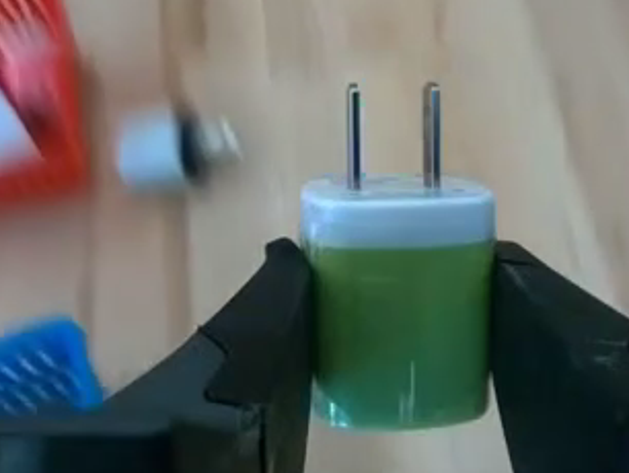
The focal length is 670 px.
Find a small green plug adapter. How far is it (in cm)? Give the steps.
Location: (397, 301)
Endpoints: (309, 258), (492, 258)
Size in the image = 492 - 309 = 183 px
Actual size ≈ 2.5 cm
Depth = focal length · actual size / size in the image = 670 · 2.5 / 183 = 9.2 cm
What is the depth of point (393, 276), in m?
0.09
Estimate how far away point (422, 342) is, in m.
0.09
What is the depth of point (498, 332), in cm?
9.2
